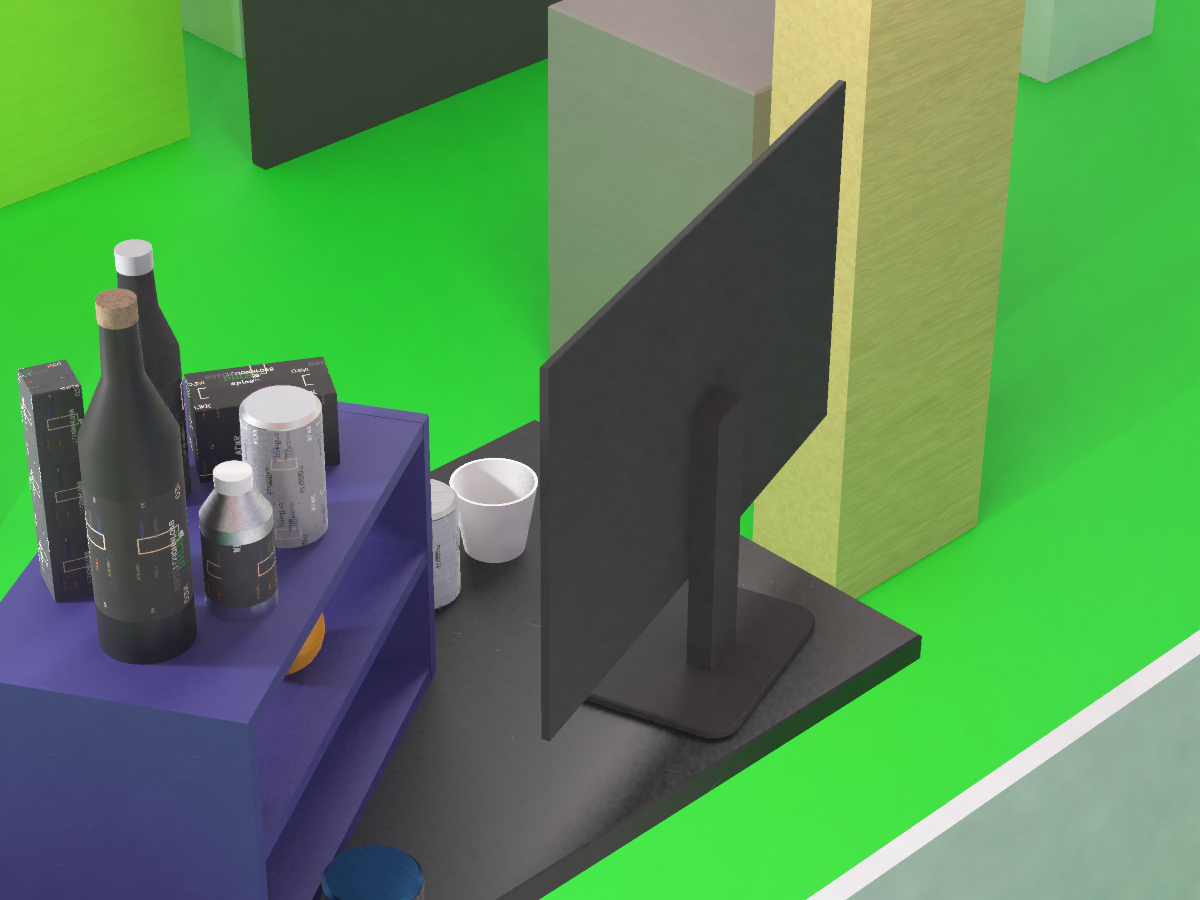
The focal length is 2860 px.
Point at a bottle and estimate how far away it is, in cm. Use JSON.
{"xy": [134, 500], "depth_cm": 212.0}
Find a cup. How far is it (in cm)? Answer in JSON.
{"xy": [494, 507], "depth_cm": 276.1}
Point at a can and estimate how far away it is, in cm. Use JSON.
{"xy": [287, 460], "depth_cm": 228.2}
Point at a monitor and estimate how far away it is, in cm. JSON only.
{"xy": [688, 449], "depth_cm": 252.6}
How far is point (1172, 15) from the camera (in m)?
5.896
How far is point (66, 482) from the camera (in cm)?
221.6
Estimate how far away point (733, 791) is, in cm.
376.6
